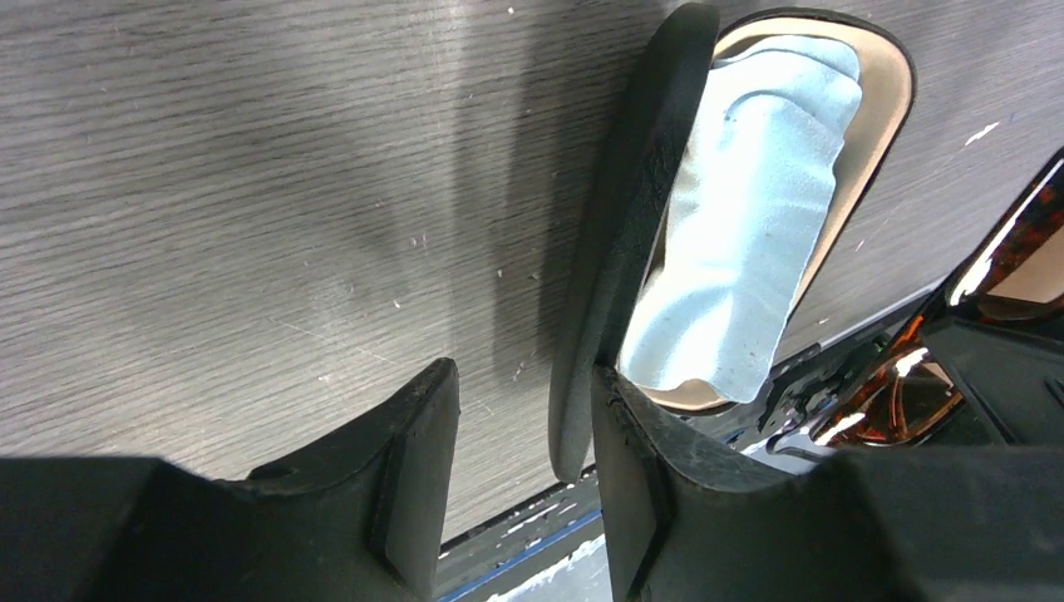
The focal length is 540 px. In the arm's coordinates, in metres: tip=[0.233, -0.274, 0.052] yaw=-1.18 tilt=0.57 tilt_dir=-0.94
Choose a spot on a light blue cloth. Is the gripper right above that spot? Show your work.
Light blue cloth: at (781, 99)
Where the gripper would land: (461, 292)
Gap right in the image ≈ 0.096 m
Gap up in the image ≈ 0.050 m
Image right, in the arm's axes = (cos(yaw), sin(yaw)) = (cos(-1.18), sin(-1.18)) = (0.381, -0.925)
Image up, in the arm's axes = (-sin(yaw), cos(yaw)) = (0.925, 0.381)
Move = gap right × image right + gap up × image up = 0.096 × (0.381, -0.925) + 0.050 × (0.925, 0.381) = (0.083, -0.070) m
Goal = tip + move = (0.233, -0.274) + (0.083, -0.070) = (0.316, -0.344) m
Length of the move = √(0.083² + (-0.070)²) = 0.109 m
Lined up (within 0.02 m)? 0.109 ≥ 0.02, so no
